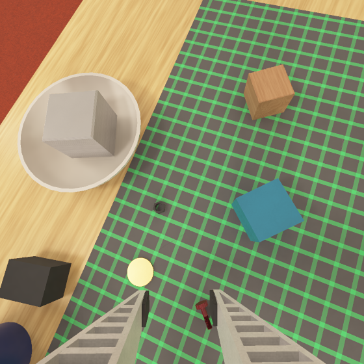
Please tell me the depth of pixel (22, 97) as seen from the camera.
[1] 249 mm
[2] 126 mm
[1] 249 mm
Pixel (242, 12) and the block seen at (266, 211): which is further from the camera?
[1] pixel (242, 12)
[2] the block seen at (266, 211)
[1] pixel (242, 12)
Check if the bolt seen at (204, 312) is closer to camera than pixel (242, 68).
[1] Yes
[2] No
[1] Yes
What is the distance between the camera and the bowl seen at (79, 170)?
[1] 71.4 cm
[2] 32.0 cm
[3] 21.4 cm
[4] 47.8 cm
[3] 21.4 cm
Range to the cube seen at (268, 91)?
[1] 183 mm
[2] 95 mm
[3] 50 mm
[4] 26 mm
[1] 183 mm
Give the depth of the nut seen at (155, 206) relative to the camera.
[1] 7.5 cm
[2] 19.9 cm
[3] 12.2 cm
[2] 19.9 cm
